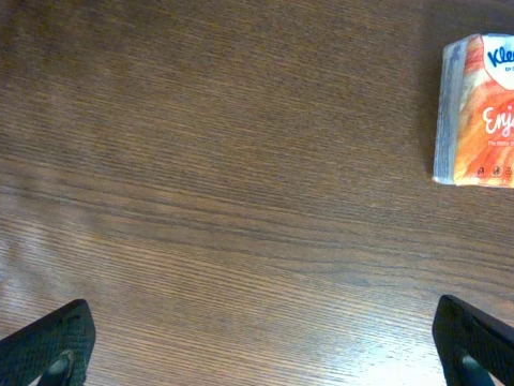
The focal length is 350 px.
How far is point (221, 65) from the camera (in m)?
0.195
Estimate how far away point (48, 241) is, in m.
0.204
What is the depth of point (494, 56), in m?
0.167
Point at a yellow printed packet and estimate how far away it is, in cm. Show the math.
Position in the image: (499, 68)
Endpoints: (492, 185), (505, 36)
Span in the image = √((505 - 492)² + (185 - 36)²) = 150 px
True span ≈ 7.3 cm
Depth = focal length × true span / span in the image = 350 × 7.3 / 150 = 17.0 cm
